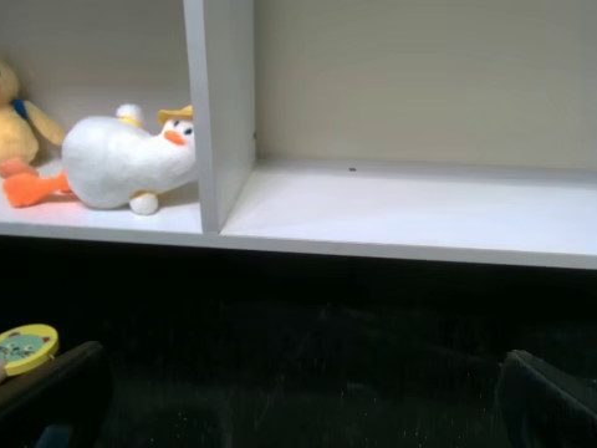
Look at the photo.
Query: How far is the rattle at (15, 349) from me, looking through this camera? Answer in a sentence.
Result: In camera coordinates, the rattle at (15, 349) has a depth of 11.8 in.
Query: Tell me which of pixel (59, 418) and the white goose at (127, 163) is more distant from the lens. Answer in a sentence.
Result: Checking pixel (59, 418) against the white goose at (127, 163), the farther from the camera turns out to be the white goose at (127, 163).
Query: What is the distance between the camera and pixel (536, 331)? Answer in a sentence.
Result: From where the picture was taken, pixel (536, 331) is about 13.5 in away.
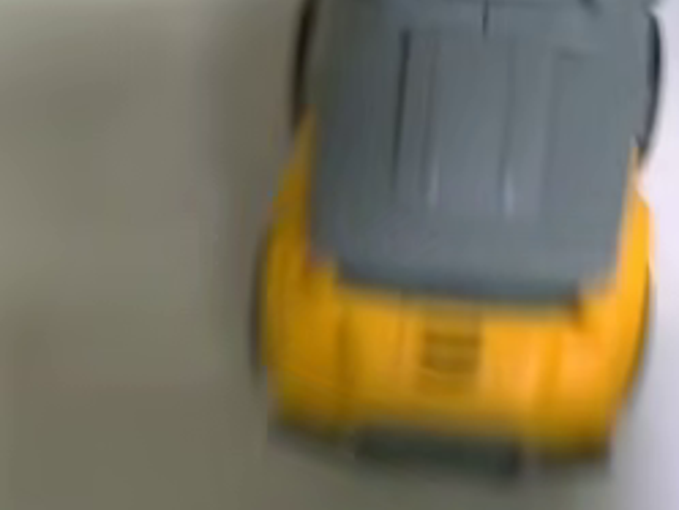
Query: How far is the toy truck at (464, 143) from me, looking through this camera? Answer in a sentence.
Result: In camera coordinates, the toy truck at (464, 143) has a depth of 4.4 in.
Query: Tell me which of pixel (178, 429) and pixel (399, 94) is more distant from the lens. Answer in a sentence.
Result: Checking pixel (178, 429) against pixel (399, 94), the farther from the camera turns out to be pixel (178, 429).
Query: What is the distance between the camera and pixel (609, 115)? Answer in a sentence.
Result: From where the picture was taken, pixel (609, 115) is about 4.4 in away.
